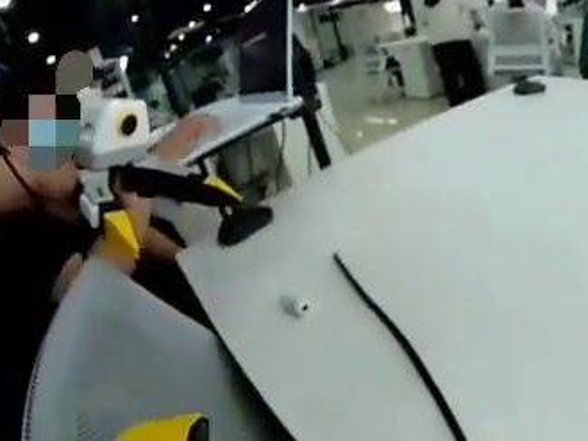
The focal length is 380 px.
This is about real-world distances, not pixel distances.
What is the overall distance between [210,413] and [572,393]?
0.929 ft

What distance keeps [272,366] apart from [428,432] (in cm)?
16.1

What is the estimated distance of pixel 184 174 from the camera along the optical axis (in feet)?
1.224

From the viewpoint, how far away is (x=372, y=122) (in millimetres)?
3767

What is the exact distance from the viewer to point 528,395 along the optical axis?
207 millimetres

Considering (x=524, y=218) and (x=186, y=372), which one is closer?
(x=186, y=372)

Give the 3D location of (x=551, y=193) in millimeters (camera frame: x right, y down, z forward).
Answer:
(332, -40, 411)

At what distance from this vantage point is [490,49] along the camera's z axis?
2430mm

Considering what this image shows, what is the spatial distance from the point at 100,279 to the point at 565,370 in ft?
1.332

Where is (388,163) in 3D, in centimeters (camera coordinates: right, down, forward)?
(17.2, -10.7, 67.7)

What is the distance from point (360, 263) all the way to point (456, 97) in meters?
3.471

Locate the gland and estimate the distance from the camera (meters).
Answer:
(290, 307), 0.405 meters

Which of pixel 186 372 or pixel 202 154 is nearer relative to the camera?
pixel 186 372

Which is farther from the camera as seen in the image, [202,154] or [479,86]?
[479,86]

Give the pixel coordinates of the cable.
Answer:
(440,400)

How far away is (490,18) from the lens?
91.80 inches

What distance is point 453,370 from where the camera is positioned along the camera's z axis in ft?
0.841

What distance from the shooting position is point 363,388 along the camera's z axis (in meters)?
0.277

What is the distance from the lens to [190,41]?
5140mm
